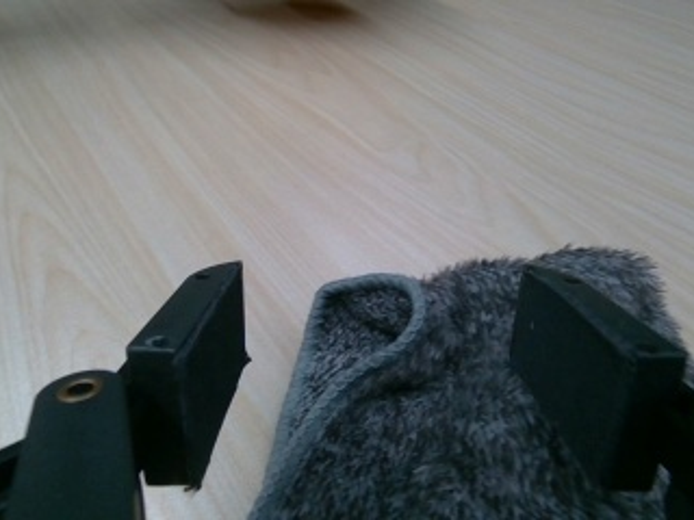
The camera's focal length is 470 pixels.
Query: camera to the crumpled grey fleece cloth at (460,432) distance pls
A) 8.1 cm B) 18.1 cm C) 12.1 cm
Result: C
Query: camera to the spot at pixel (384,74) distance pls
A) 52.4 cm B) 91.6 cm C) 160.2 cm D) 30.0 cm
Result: D
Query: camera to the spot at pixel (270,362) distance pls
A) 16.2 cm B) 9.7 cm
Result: A
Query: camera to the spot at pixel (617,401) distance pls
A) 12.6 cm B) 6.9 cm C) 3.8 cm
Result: B
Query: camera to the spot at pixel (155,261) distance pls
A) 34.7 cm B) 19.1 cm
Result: B
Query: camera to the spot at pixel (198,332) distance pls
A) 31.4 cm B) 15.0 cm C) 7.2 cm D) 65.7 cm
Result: C
